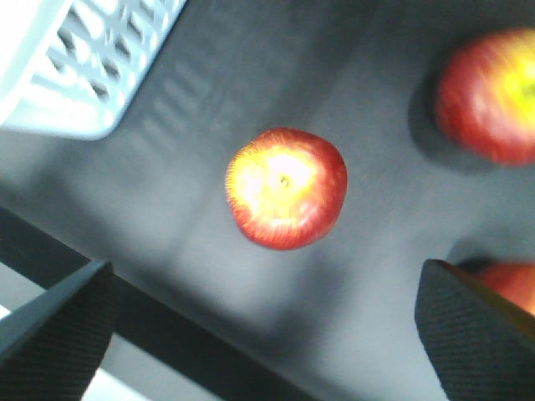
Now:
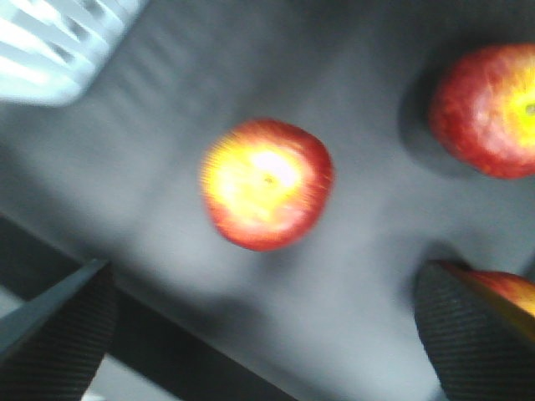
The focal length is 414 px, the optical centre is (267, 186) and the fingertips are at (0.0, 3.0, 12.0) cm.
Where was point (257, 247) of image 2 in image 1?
[280, 246]
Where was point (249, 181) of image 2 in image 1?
[267, 183]
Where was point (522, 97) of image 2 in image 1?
[516, 82]
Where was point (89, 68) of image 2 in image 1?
[119, 103]
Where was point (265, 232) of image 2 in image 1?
[285, 230]
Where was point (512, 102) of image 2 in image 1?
[508, 88]
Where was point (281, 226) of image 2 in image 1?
[300, 224]
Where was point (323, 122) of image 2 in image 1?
[336, 130]
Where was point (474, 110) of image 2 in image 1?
[472, 100]
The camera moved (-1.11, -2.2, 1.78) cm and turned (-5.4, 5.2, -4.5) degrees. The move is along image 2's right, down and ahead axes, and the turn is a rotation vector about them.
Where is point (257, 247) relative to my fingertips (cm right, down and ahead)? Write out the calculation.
In image 1: (280, 246)
Lens distortion: small
Without the rotation = (280, 246) rotated by (5.4, -5.2, 4.5) degrees = (239, 206)
Shift in y = 206 - 247 = -41 px
Pixels from centre = 206 - 186 = 20 px
Depth = (focal length · move down - pixels from centre · move ahead) / shift = (414 · (-2.2) - 20 · 1.78) / (-41) = (-910.8 - 35.6) / (-41) = -946.4 / (-41) = 23.1 cm
Right of the camera = (x - centre x) · depth / focal length = (257 - 267) · 23.1 / 414 = -0.6 cm
Down from the camera = (y - centre y) · depth / focal length = (247 - 186) · 23.1 / 414 = 3.4 cm
Offset = (right, down, depth) - fingertips = (-0.6, 3.4, 23.1) - (0.0, 3.0, 12.0) = (-0.6, 0.4, 11.1) cm
Between the fingers? no
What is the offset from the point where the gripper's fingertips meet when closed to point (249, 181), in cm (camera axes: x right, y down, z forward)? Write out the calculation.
In image 1: (267, 183)
Lens distortion: small
Without the rotation = (267, 183) rotated by (5.4, -5.2, 4.5) degrees = (231, 142)
Shift in y = 142 - 181 = -39 px
Pixels from centre = 142 - 186 = -44 px
Depth = (focal length · move down - pixels from centre · move ahead) / shift = (414 · (-2.2) - (-44) · 1.78) / (-39) = (-910.8 - (-78.32)) / (-39) = -832.48 / (-39) = 21.3 cm
Right of the camera = (x - centre x) · depth / focal length = (249 - 267) · 21.3 / 414 = -0.9 cm
Down from the camera = (y - centre y) · depth / focal length = (181 - 186) · 21.3 / 414 = -0.3 cm
Offset = (right, down, depth) - fingertips = (-0.9, -0.3, 21.3) - (0.0, 3.0, 12.0) = (-0.9, -3.3, 9.3) cm
Between the fingers? no
